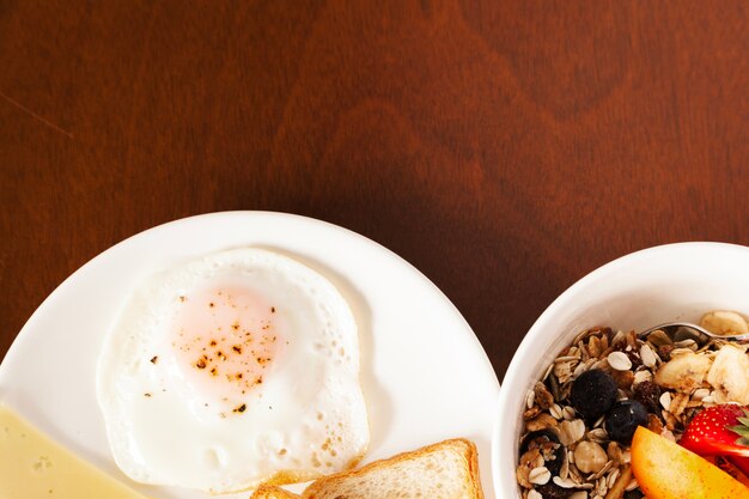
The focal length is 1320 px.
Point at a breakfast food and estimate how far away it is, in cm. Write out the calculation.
Location: (233, 375)
Edge pixels: (97, 389), (358, 363)
Apparent span = √((358 − 97)² + (389 − 363)²) = 262 px
Real span ≈ 10.5 cm
Distance from the camera = focal length × real span ÷ apparent span = 1320 × 10.5 ÷ 262 = 52.9 cm
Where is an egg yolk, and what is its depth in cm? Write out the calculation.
Location: (225, 342)
Edge pixels: (215, 288), (237, 412)
Apparent span = √((237 − 215)² + (412 − 288)²) = 126 px
Real span ≈ 4.9 cm
Distance from the camera = focal length × real span ÷ apparent span = 1320 × 4.9 ÷ 126 = 51.3 cm
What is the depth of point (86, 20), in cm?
53.9
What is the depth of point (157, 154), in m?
0.535
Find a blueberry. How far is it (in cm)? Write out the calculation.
Location: (594, 394)
Edge pixels: (582, 414), (604, 372)
Apparent span = √((604 − 582)² + (414 − 372)²) = 47 px
Real span ≈ 1.6 cm
Distance from the camera = focal length × real span ÷ apparent span = 1320 × 1.6 ÷ 47 = 44.9 cm
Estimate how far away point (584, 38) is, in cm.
52.2
